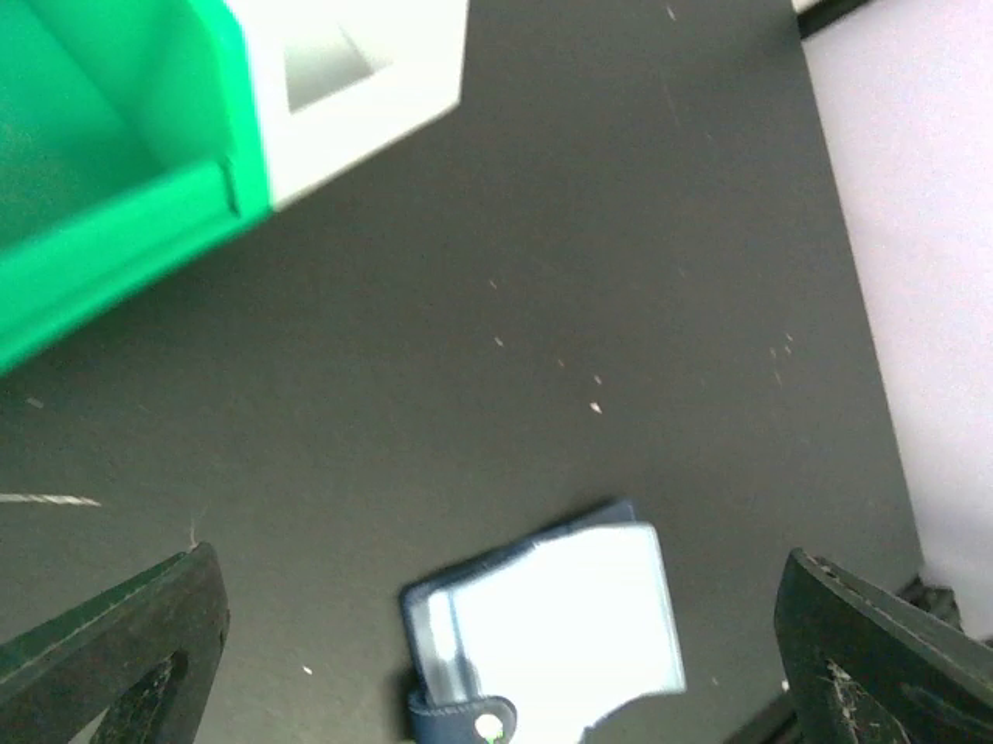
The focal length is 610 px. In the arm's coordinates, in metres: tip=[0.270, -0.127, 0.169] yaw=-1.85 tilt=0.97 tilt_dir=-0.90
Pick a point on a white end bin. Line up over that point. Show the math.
White end bin: pixel (363, 99)
Where the gripper would land: (206, 568)
Gap right in the picture ≈ 0.022 m
Gap up in the picture ≈ 0.184 m
Picture right, in the arm's axes = (cos(yaw), sin(yaw)) = (cos(-1.85), sin(-1.85)) = (-0.276, -0.961)
Picture up, in the arm's axes = (-sin(yaw), cos(yaw)) = (0.961, -0.276)
Move = gap right × picture right + gap up × picture up = 0.022 × (-0.276, -0.961) + 0.184 × (0.961, -0.276) = (0.171, -0.072) m
Goal = tip + move = (0.270, -0.127) + (0.171, -0.072) = (0.441, -0.199) m
Length of the move = √(0.171² + (-0.072)²) = 0.186 m
Already lined up (within 0.02 m)? 0.186 ≥ 0.02, so no
